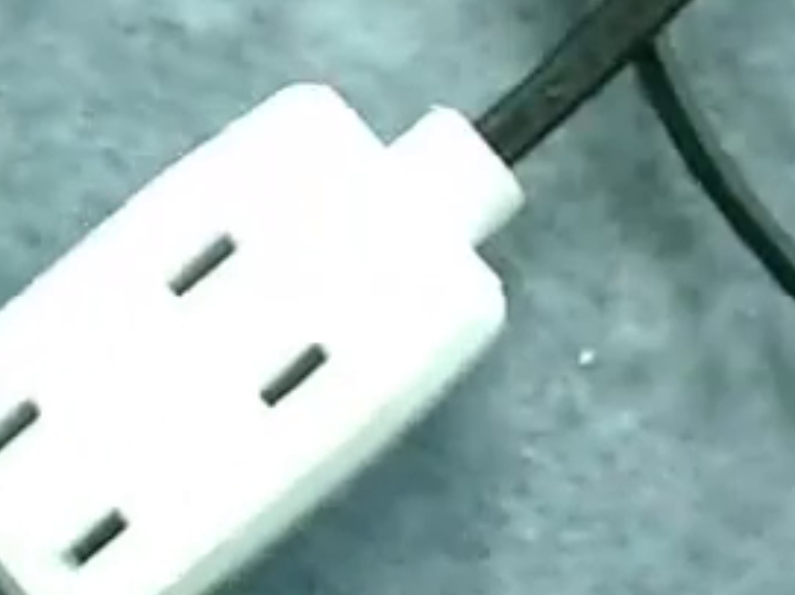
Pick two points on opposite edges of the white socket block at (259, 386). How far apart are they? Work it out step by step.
Real span ~ 2.9 cm
Endpoints: (115, 215), (342, 484)
Apparent span = sqrt((342 - 115)**2 + (484 - 215)**2) = 352 px
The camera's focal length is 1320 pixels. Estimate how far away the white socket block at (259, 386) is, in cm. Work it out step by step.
Depth = focal length * real span / apparent span = 1320 * 2.9 / 352 = 10.9 cm
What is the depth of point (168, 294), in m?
0.108
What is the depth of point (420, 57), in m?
0.130
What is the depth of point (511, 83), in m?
0.130
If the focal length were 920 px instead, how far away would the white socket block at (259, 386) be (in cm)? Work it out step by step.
Depth = focal length * real span / apparent span = 920 * 2.9 / 352 = 7.6 cm
